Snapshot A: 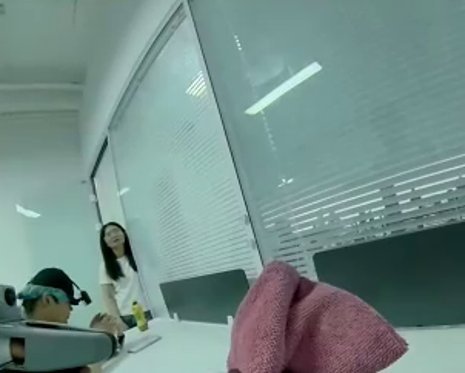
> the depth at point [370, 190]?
54.9 cm
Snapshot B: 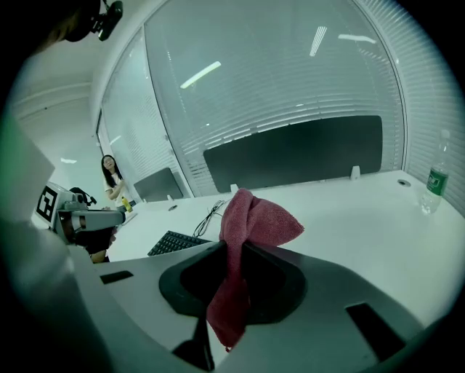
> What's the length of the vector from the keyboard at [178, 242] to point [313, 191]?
51.1 cm
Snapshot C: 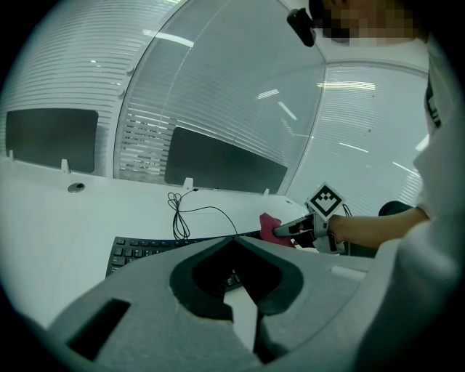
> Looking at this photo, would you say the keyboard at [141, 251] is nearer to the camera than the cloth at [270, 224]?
Yep
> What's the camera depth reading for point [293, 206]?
77.8 cm
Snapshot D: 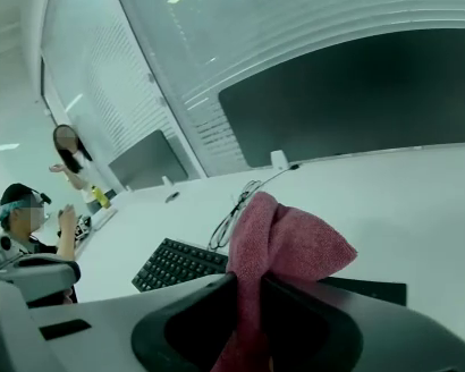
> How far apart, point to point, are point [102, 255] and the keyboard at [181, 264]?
46.6 cm
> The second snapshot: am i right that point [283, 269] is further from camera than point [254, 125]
Nope
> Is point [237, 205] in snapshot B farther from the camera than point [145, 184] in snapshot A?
Nope
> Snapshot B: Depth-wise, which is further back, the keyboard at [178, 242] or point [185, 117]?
Point [185, 117]
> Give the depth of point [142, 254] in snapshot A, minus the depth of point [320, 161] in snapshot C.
80.4 cm
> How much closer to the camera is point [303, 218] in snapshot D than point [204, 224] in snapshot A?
94.5 cm
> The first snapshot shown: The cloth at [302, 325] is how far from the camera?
9.2 cm
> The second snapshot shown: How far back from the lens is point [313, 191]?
36.4 cm
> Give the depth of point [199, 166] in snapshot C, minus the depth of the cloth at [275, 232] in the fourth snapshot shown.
36.5 cm
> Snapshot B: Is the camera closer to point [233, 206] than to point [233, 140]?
Yep
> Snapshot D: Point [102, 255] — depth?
53.0 cm
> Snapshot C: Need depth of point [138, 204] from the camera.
27.6 cm
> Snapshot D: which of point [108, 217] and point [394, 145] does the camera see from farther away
Point [108, 217]
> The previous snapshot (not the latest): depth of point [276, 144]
71.0 cm
